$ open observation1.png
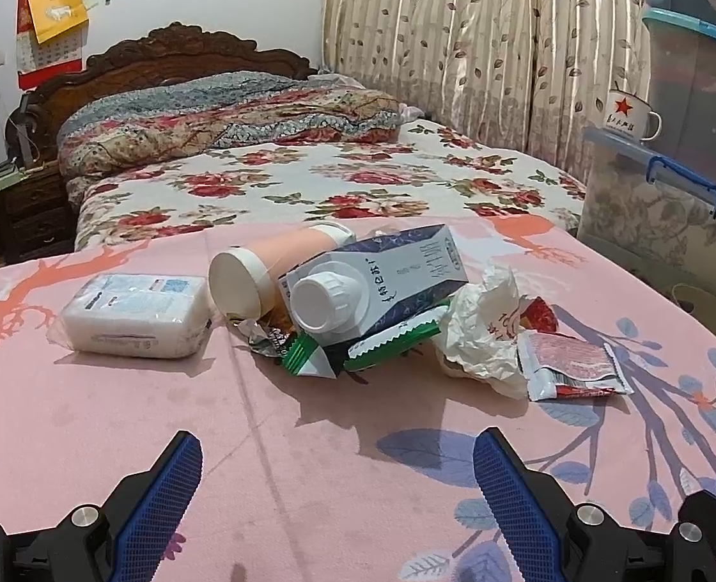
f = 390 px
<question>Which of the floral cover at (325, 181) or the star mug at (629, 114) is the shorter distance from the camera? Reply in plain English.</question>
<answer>The star mug is nearer the lens.</answer>
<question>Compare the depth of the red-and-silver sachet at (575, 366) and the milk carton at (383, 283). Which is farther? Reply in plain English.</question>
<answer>The red-and-silver sachet is further away.</answer>
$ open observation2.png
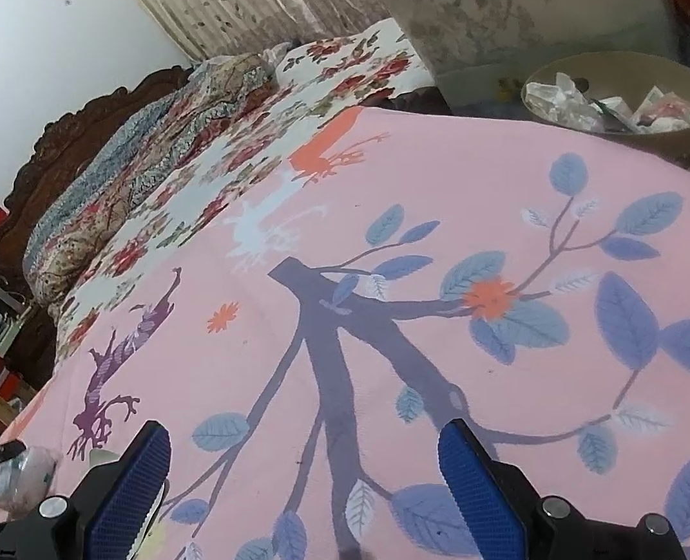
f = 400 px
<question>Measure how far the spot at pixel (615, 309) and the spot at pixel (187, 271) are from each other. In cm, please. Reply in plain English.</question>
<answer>Estimated: 41.3 cm.</answer>
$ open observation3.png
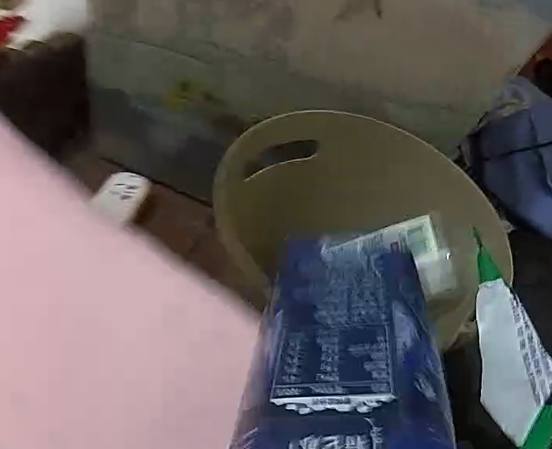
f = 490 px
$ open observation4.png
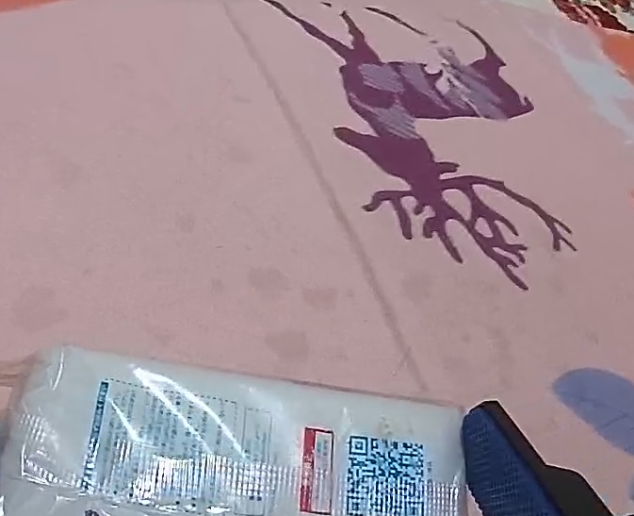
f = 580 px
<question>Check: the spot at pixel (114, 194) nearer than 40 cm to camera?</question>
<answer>yes</answer>
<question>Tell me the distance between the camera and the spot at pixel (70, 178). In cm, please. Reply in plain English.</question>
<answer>Approximately 20.4 cm.</answer>
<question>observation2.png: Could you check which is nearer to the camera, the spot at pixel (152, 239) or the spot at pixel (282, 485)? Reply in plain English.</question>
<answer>The spot at pixel (282, 485) is nearer the lens.</answer>
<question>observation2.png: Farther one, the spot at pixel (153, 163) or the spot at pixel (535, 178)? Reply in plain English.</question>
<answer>I'd go with the spot at pixel (153, 163).</answer>
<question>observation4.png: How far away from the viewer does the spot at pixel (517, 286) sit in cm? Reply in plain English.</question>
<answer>23.6 cm from the camera.</answer>
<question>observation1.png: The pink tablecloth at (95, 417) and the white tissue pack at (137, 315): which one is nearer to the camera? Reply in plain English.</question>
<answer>Going with the pink tablecloth.</answer>
